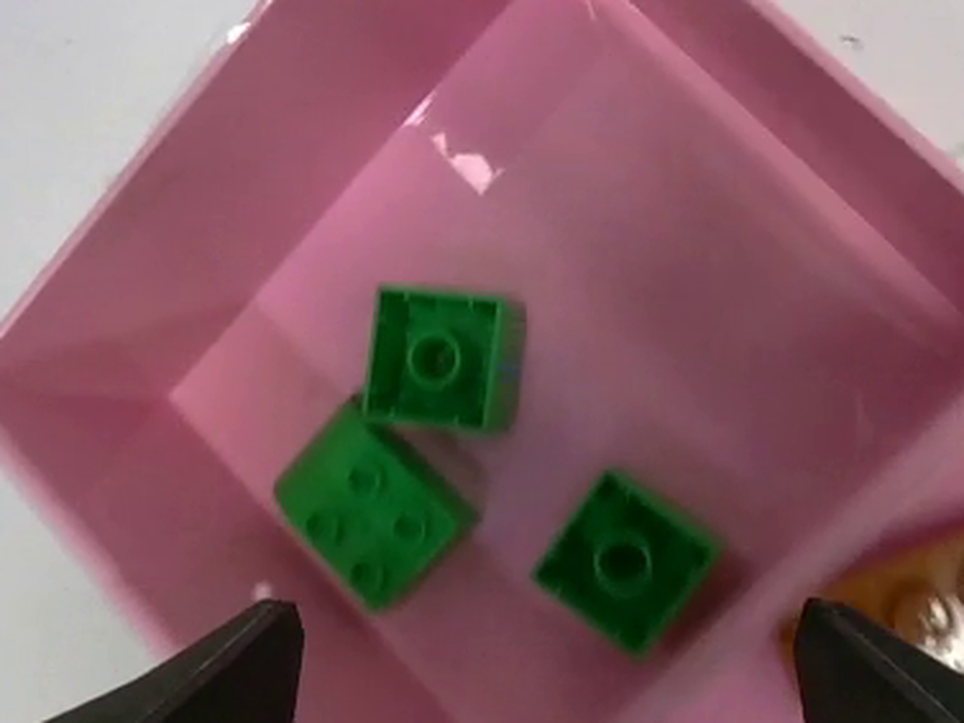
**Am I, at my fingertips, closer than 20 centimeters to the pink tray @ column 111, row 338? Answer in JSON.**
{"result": true}

